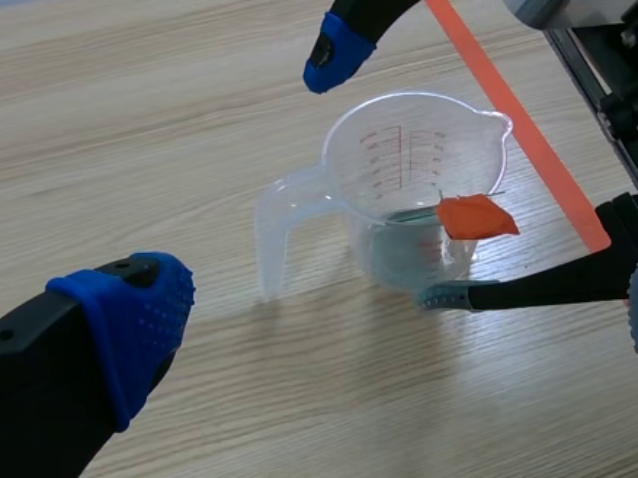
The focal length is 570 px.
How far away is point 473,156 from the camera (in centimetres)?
31.6

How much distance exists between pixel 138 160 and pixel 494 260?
0.872 ft

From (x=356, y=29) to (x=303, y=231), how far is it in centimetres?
17.8

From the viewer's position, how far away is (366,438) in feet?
0.98

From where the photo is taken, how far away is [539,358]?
311mm

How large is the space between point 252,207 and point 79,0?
319 mm

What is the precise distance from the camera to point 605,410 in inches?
11.40

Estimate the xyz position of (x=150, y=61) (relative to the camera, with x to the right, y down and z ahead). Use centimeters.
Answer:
(-14.2, -15.0, 49.8)

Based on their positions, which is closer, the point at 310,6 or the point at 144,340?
the point at 144,340

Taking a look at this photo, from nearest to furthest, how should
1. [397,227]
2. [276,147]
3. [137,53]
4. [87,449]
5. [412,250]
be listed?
[87,449] < [397,227] < [412,250] < [276,147] < [137,53]

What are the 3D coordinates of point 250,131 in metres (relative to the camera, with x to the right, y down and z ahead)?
(-0.051, -0.081, 0.438)

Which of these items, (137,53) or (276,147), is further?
(137,53)

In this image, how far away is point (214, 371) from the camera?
33.2 centimetres

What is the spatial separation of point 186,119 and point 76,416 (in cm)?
39.0

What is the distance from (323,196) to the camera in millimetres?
295

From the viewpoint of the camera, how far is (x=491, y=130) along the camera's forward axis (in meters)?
0.30

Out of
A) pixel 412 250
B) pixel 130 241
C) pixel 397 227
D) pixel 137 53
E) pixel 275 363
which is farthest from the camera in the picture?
pixel 137 53

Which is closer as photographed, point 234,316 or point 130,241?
point 234,316

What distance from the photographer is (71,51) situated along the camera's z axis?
0.52 meters

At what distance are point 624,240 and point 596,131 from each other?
265 millimetres

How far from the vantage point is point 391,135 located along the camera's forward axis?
33.3 cm

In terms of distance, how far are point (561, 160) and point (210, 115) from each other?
265 millimetres

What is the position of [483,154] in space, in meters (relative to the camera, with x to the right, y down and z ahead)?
(0.090, -0.046, 0.308)
